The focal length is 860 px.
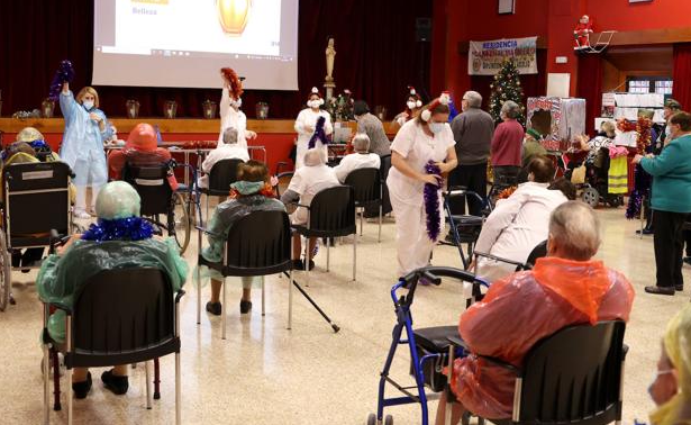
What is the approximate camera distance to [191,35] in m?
12.8

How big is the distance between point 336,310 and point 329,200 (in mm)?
930

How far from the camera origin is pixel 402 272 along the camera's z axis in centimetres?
646

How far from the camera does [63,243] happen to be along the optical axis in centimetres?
435

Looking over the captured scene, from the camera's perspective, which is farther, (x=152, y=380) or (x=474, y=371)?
(x=152, y=380)

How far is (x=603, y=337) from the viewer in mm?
2773

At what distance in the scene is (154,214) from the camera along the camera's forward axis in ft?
22.9

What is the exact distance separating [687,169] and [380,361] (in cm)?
294

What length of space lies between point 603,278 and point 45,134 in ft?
31.9

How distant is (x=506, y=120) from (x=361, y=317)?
3927 millimetres

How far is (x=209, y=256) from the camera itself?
519 cm

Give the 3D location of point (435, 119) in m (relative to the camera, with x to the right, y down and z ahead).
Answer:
(0.64, -0.66, 6.16)

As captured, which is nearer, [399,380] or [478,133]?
[399,380]

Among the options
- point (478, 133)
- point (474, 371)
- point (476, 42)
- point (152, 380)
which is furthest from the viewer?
point (476, 42)

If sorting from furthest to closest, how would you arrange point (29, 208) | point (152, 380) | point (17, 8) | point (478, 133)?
1. point (17, 8)
2. point (478, 133)
3. point (29, 208)
4. point (152, 380)

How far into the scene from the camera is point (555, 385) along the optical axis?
277 centimetres

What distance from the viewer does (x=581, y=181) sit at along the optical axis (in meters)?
11.2

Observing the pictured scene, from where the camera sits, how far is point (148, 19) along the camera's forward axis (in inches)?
488

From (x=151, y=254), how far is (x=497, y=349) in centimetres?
153

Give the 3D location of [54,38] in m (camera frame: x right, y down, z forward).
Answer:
(-4.32, -2.58, 12.75)

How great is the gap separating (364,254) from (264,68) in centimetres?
663

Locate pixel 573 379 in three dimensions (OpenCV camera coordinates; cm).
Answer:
(74, 54, 279)

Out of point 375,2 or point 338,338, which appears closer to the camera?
point 338,338
